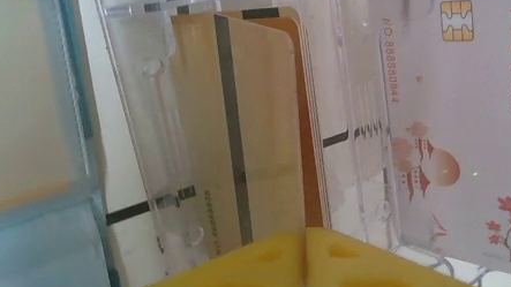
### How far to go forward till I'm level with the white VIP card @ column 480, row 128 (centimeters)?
4.2

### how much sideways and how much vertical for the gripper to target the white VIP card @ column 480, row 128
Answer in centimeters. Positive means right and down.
(+5.0, -0.4)

